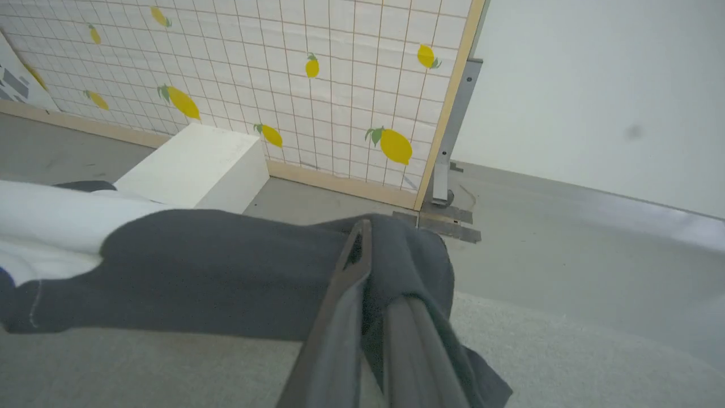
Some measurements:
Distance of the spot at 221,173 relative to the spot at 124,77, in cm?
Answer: My estimate is 43.1 centimetres.
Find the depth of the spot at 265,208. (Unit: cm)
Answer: It's about 80.0 centimetres away.
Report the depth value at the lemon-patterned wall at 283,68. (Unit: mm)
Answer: Roughly 613 millimetres.
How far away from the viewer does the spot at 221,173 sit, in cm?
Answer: Roughly 66.2 centimetres.
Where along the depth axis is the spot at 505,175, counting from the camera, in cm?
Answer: Approximately 86.6 centimetres.
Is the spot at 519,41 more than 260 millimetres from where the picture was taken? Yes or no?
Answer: Yes.
